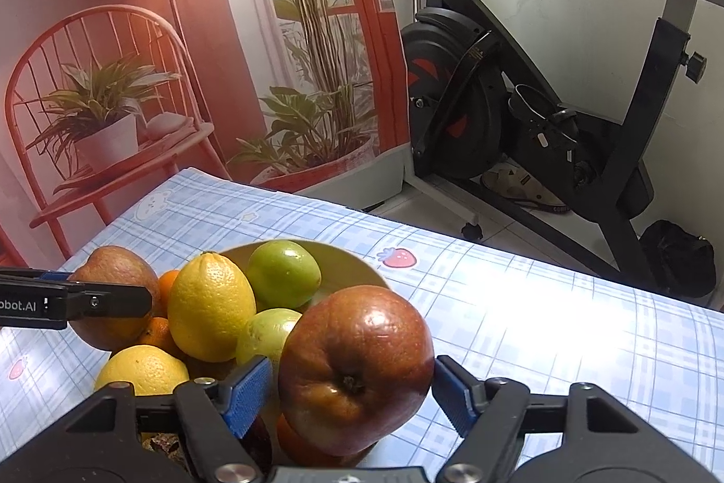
What's the apple seen at (355, 363)'s width (m)?
0.056 metres.
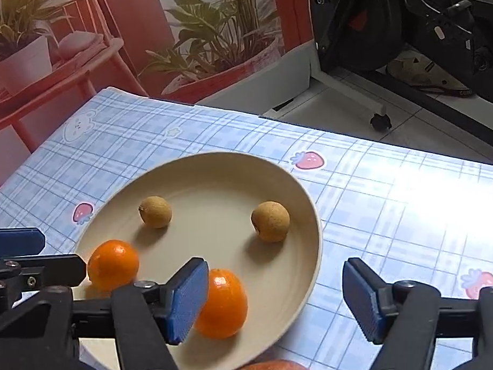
What's the yellow fruit seen at (270, 219)'s width (m)?
0.025 metres.
